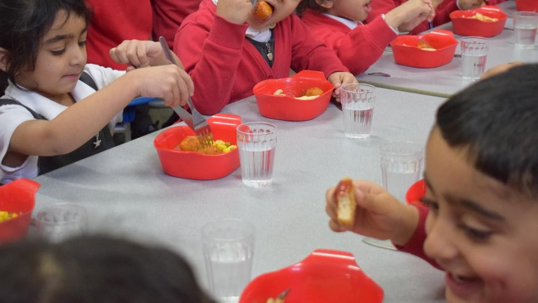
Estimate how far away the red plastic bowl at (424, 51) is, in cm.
226.4
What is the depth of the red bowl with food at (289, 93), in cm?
175.2
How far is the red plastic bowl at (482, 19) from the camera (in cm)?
261.1
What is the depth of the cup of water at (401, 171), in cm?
125.1
